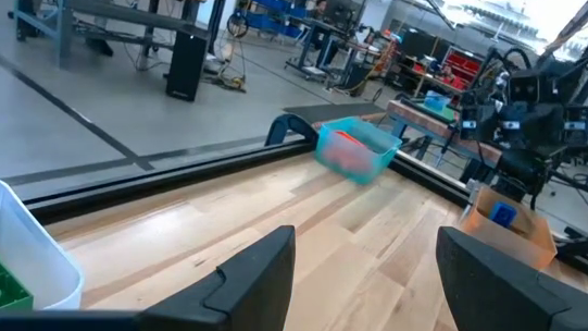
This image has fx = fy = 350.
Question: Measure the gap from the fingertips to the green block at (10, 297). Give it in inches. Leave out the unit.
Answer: 9.3

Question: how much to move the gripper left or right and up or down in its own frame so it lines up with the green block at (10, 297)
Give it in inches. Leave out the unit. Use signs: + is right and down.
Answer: (-8.2, 3.2)

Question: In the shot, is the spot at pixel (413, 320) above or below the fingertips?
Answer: below

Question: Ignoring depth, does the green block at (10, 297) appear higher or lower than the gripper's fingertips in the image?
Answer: lower

